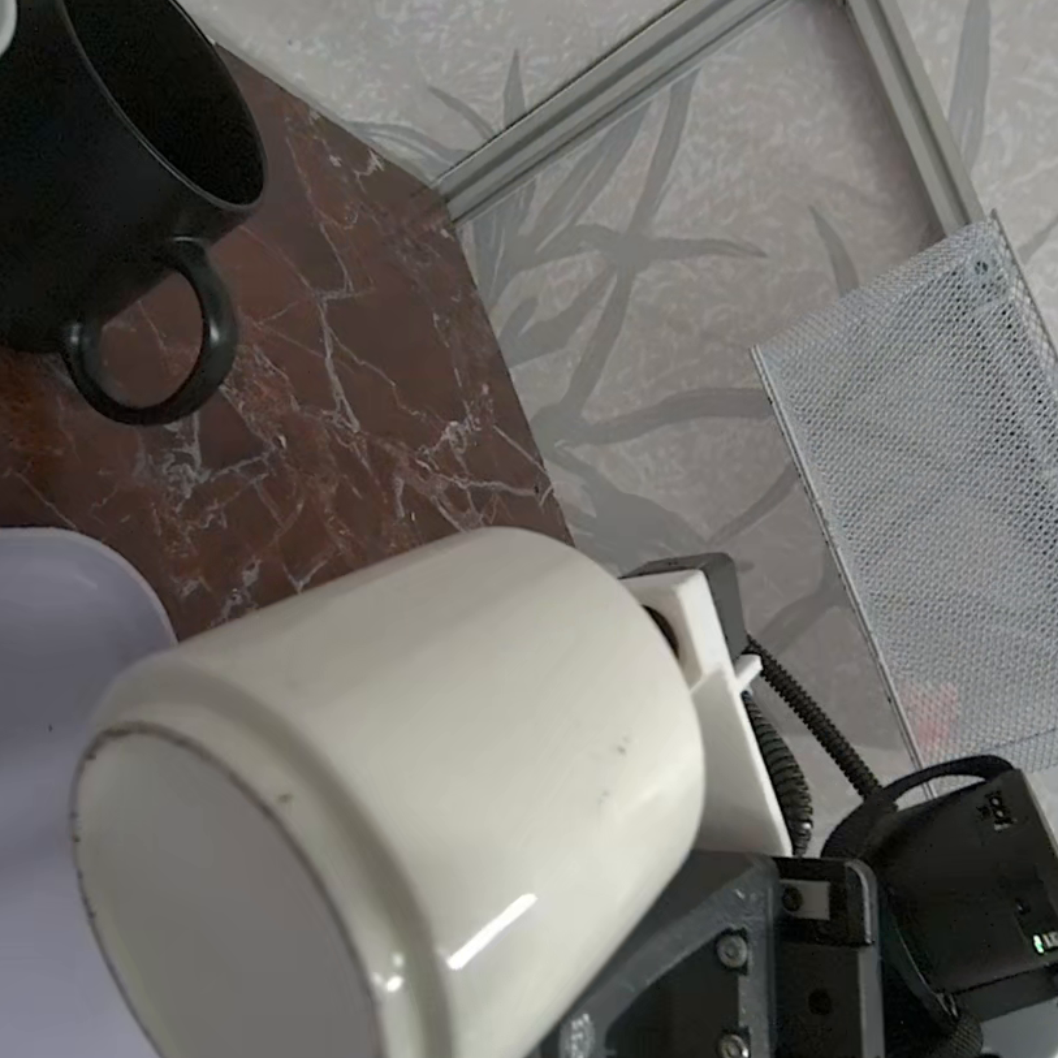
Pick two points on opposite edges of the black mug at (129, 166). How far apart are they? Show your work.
Real size ≈ 12.0 cm
Opposite edges: (6, 344), (213, 46)
Apparent size = √((213 - 6)² + (344 - 46)²) = 363 px
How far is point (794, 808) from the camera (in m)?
0.260
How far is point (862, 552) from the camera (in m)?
0.722
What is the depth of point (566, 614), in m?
0.149
